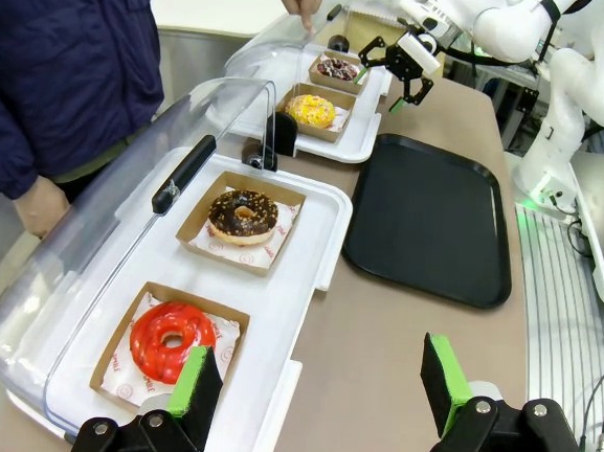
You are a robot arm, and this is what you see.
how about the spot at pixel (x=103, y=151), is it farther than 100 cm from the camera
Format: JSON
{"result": false}
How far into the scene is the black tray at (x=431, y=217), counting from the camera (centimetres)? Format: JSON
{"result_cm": 58.8}
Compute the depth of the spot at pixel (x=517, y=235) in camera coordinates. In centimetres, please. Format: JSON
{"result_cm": 58.4}
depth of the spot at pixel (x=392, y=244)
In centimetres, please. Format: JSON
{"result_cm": 53.8}
